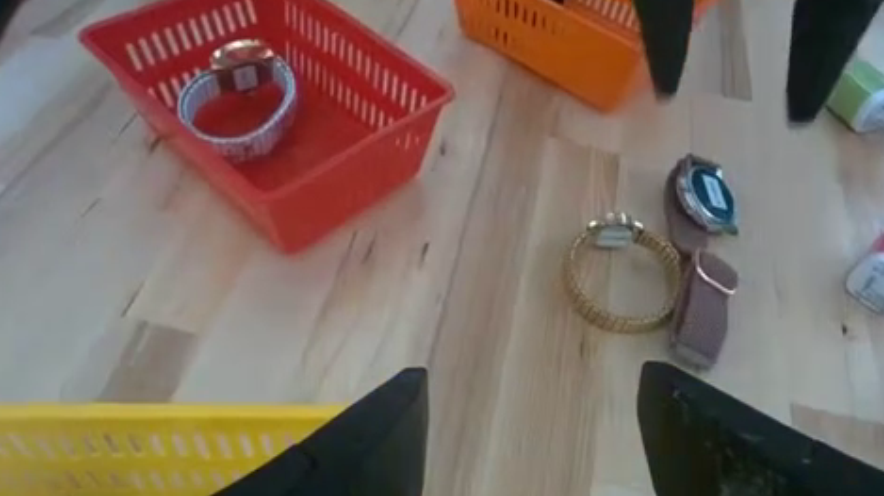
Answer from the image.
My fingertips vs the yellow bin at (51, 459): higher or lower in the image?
Higher.
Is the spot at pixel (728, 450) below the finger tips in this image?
Yes.
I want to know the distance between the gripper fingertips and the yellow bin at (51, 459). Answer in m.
0.181 m.
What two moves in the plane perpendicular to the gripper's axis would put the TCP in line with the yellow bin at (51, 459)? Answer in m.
Left: 0.153 m; down: 0.066 m.
